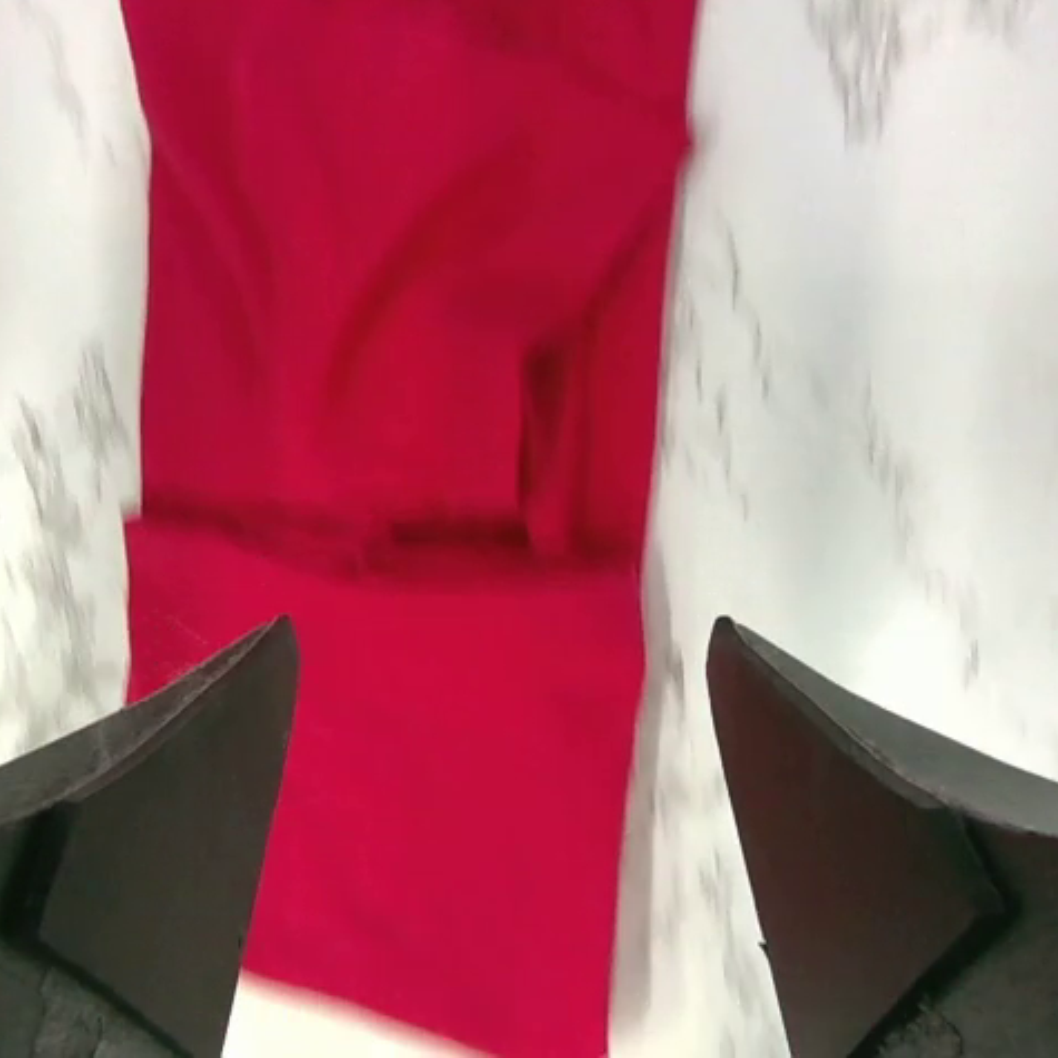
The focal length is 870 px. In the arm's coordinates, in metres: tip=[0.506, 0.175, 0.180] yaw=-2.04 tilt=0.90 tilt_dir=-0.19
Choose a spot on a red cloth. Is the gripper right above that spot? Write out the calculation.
Red cloth: pixel (413, 183)
Going straight down, the gripper lands at: (654, 580)
Gap right in the image ≈ -0.079 m
Gap up in the image ≈ 0.139 m
Image right, in the arm's axes = (cos(yaw), sin(yaw)) = (cos(-2.04), sin(-2.04)) = (-0.452, -0.892)
Image up, in the arm's axes = (-sin(yaw), cos(yaw)) = (0.892, -0.452)
Move = gap right × image right + gap up × image up = -0.079 × (-0.452, -0.892) + 0.139 × (0.892, -0.452) = (0.160, 0.008) m
Goal = tip + move = (0.506, 0.175) + (0.160, 0.008) = (0.666, 0.183) m
Distance to move = √(0.160² + 0.008²) = 0.160 m
Lined up (within 0.02 m)? 0.160 ≥ 0.02, so no
